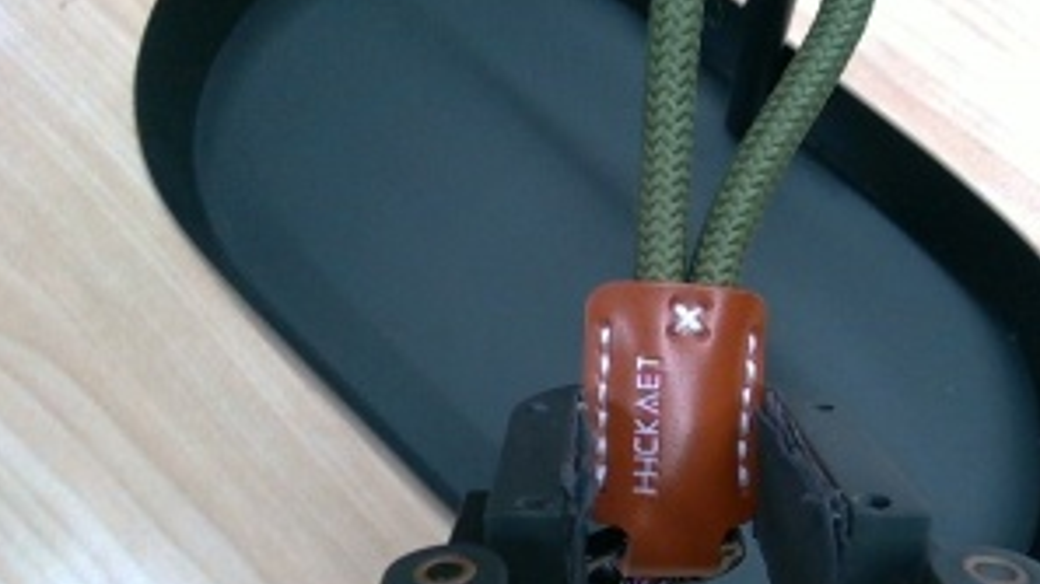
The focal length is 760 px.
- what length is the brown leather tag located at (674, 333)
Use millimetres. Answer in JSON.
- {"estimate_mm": 33}
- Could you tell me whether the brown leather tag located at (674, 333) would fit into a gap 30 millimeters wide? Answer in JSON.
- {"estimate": true}
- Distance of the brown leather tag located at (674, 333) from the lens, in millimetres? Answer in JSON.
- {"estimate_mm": 83}
